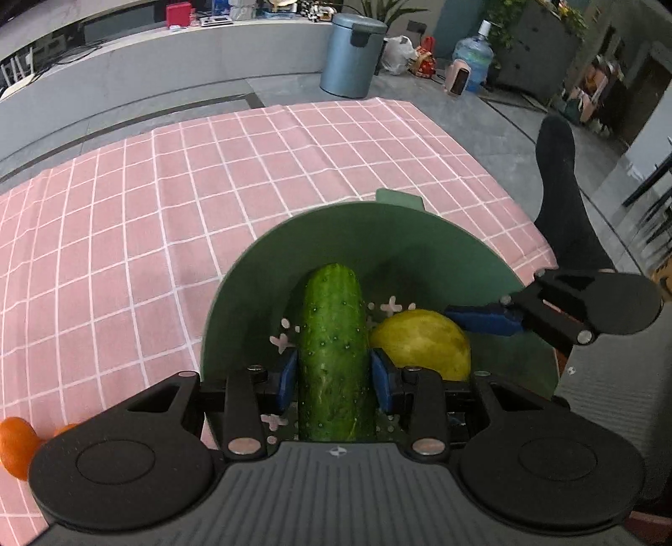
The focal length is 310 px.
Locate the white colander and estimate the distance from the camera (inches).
The camera can't see the white colander from here.
Taking 5 in as the threshold, is pixel (150,410) beyond it from the camera?
no
Which is closer to where the photo was taken from, pixel (379,85) or the cucumber?
The cucumber, I think.
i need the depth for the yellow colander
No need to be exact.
I can't tell, because I don't see any yellow colander.
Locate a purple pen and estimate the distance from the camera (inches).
This image doesn't seem to have a purple pen in it.
I want to know how far pixel (81,395) is from the camera. No need to be exact.
Approximately 6 in.
How far away does the green colander at (420,235) sit from the point where this was shot? No need to be exact.
Depth: 8 in.
